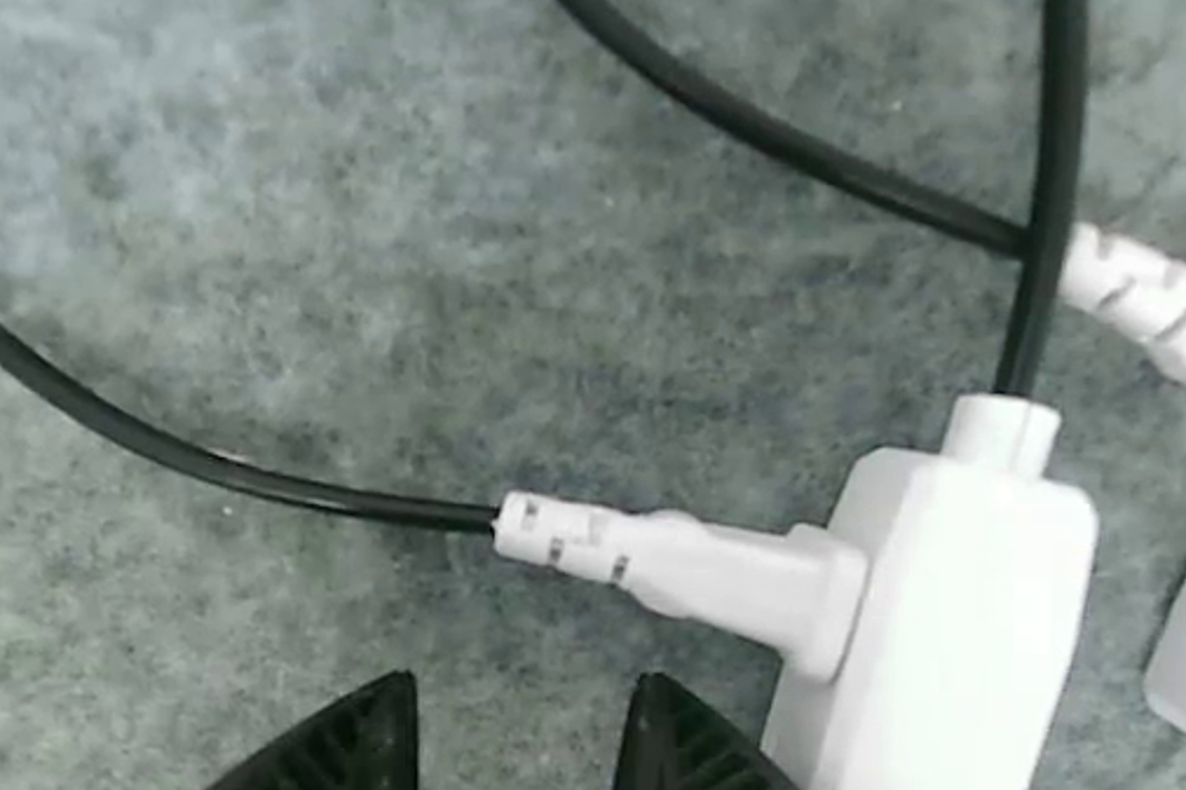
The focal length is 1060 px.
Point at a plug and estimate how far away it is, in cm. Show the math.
Pixel: (701, 561)
Edge pixels: (510, 494), (854, 617)
Span in pixels = √((854 − 510)² + (617 − 494)²) = 365 px
Physical span ≈ 4.0 cm
Depth = focal length × physical span / span in pixels = 1060 × 4.0 / 365 = 11.6 cm
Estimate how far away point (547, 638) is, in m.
0.14
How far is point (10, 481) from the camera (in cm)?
13.0
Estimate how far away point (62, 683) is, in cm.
13.6
